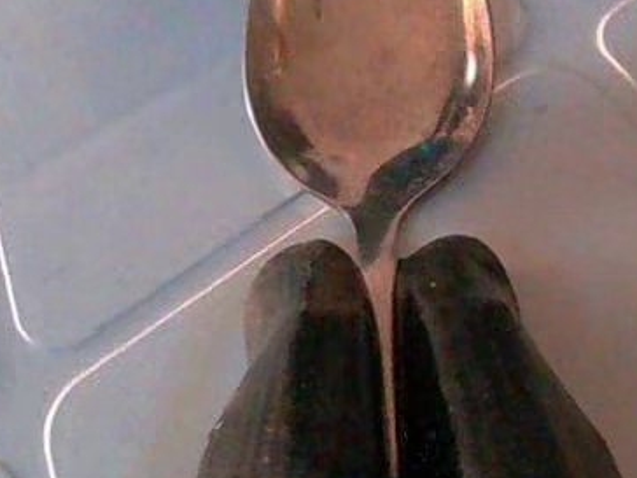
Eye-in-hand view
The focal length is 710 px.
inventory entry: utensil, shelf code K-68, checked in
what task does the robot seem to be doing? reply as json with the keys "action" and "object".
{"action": "gripping or holding", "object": "metal spoon"}
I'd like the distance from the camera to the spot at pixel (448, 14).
about 4.6 inches
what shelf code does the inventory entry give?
shelf code K-68
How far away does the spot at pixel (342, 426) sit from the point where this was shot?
about 2.5 inches
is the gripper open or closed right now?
it's closed, with its two dark fingers pinching the handle of a spoon.
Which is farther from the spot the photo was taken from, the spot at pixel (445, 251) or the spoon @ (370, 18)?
the spoon @ (370, 18)
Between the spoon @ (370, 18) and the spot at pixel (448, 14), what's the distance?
about 0.5 inches
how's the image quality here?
it's fairly soft and grainy, with fine detail looking smeared.
